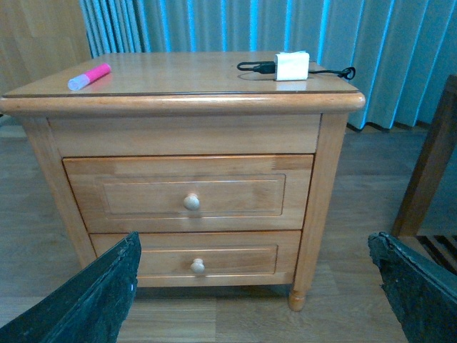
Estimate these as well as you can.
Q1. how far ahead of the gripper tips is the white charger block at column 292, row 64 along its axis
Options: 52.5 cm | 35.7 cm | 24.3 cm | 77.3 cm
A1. 35.7 cm

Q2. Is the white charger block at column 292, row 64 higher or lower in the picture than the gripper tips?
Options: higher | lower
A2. higher

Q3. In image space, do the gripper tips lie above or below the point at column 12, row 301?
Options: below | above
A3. above

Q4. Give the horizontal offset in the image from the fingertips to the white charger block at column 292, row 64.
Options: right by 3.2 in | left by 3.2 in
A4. right by 3.2 in

